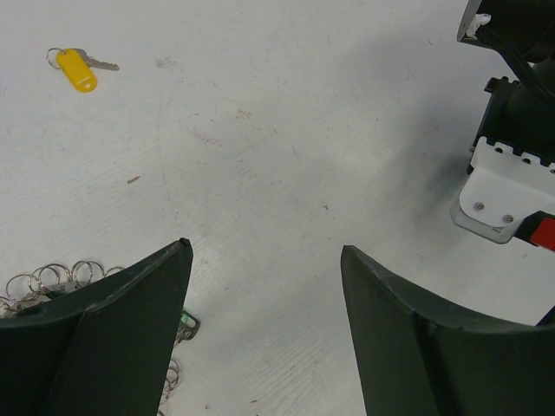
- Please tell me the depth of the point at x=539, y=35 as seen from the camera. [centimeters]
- About 19.9 cm.
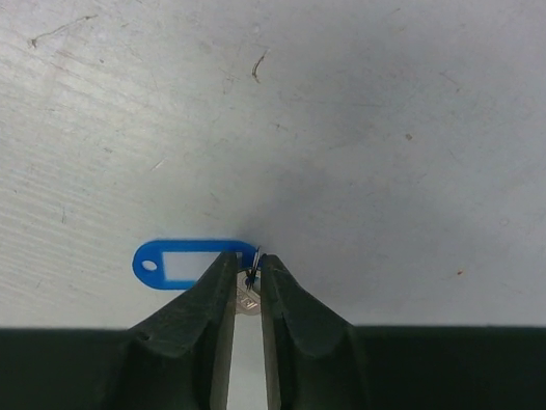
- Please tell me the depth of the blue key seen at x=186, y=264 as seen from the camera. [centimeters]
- About 15.5 cm.
